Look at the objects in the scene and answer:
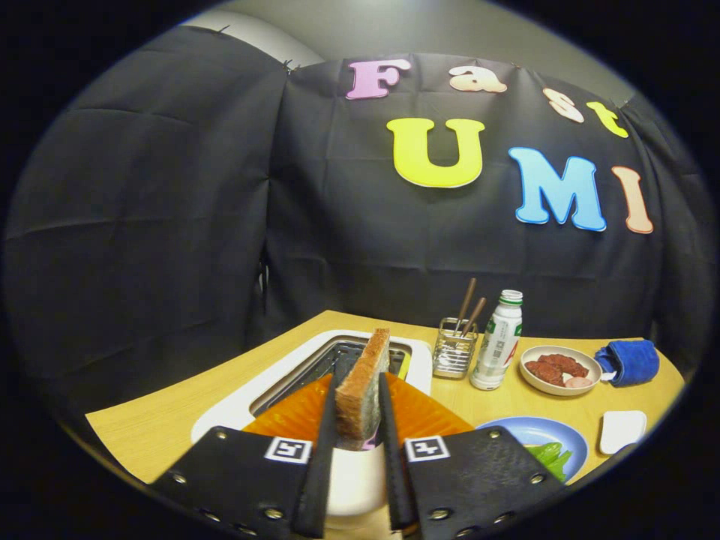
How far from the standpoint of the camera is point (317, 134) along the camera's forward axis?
2.470 ft

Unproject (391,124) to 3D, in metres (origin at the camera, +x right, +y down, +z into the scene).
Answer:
(0.109, -0.582, 0.686)

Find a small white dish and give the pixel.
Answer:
(622, 430)

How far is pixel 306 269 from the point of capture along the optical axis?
823 millimetres

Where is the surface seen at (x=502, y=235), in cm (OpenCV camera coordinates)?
(42.5, -12.1, 62.8)

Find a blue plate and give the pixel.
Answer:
(535, 431)

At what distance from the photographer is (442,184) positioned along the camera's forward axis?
670 mm

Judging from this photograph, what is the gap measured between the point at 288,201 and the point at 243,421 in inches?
32.92

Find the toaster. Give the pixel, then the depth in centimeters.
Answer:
(227, 409), 10.7 centimeters

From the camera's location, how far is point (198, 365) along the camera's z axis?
23.69 inches

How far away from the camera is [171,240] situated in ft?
1.678

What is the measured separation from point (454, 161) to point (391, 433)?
791 millimetres

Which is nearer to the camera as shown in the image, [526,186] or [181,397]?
[181,397]

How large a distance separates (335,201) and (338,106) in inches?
18.68

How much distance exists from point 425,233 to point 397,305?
0.267 meters

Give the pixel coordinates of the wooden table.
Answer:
(160,424)

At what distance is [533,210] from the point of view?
584 mm

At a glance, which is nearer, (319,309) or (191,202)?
(191,202)

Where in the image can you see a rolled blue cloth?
[628, 362]

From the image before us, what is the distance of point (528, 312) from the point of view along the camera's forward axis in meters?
0.619

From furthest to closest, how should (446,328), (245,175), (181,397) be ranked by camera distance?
(245,175), (446,328), (181,397)

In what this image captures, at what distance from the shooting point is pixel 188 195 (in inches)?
20.92
